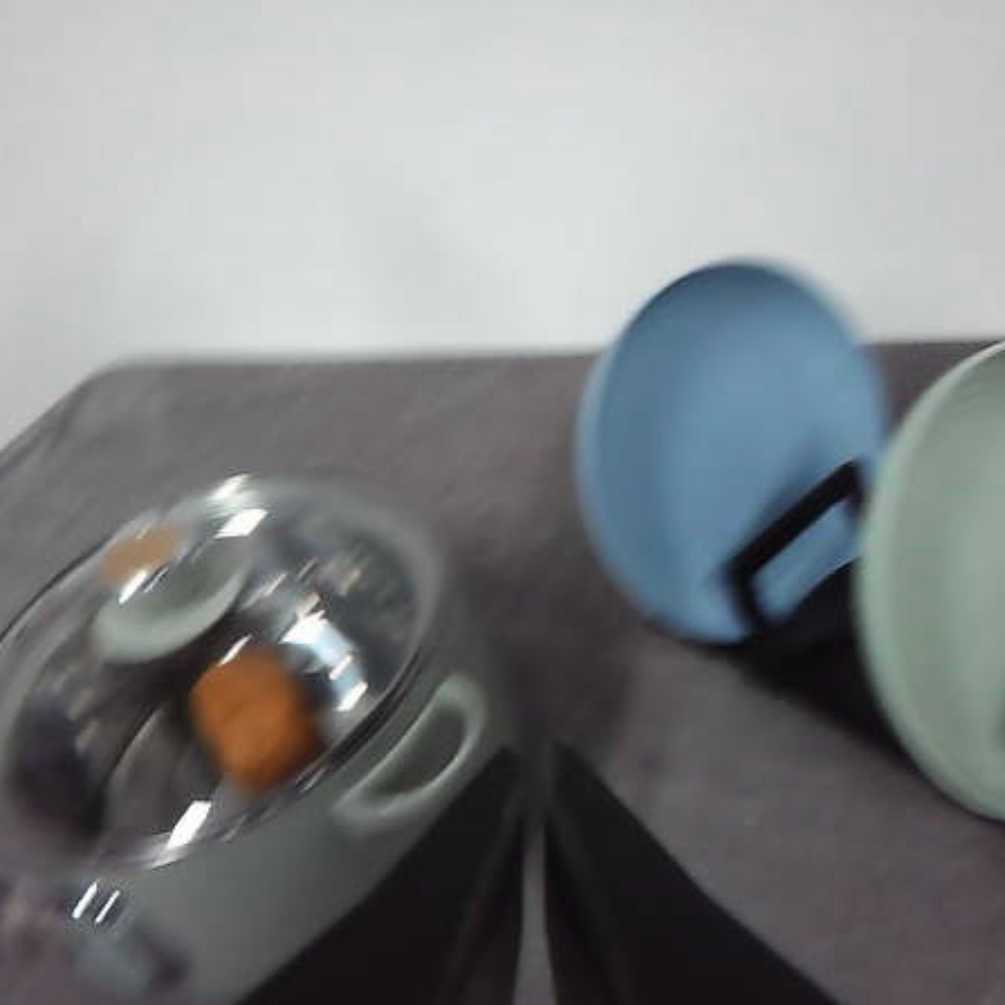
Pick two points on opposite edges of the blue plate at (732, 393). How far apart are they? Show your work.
Physical span ≈ 18.8 cm
Opposite edges: (612, 576), (823, 302)
Span in the image = √((823 - 612)² + (576 - 302)²) = 346 px
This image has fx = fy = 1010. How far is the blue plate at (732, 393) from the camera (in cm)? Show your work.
Depth = focal length · physical span / span in the image = 1010 · 18.8 / 346 = 54.9 cm
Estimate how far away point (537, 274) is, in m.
0.835
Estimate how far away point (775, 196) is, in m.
0.717
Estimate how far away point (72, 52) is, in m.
0.859
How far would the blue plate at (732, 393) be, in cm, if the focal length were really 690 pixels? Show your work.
Depth = focal length · physical span / span in the image = 690 · 18.8 / 346 = 37.5 cm
